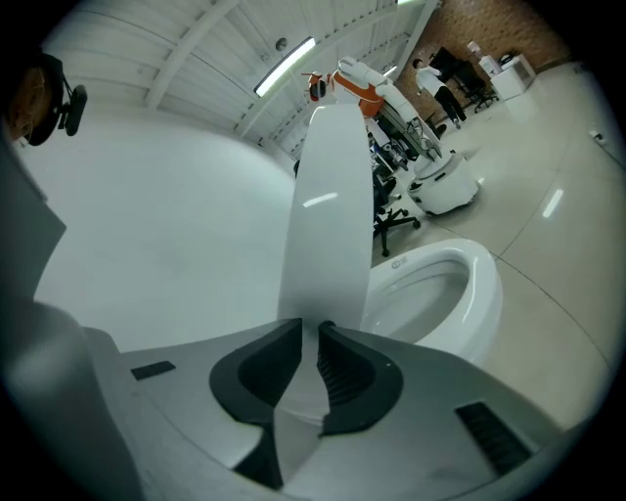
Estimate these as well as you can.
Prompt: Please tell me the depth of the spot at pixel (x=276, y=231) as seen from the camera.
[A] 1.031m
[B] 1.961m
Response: A

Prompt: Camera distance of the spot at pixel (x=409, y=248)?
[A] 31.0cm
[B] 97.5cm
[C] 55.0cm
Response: B

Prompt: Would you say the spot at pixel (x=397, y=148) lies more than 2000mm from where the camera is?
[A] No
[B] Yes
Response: A

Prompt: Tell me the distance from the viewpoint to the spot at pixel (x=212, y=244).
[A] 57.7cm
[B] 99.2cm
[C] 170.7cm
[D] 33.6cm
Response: A

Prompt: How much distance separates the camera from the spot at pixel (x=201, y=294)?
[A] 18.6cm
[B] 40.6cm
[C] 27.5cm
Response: B

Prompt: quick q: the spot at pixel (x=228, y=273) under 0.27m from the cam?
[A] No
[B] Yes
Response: A

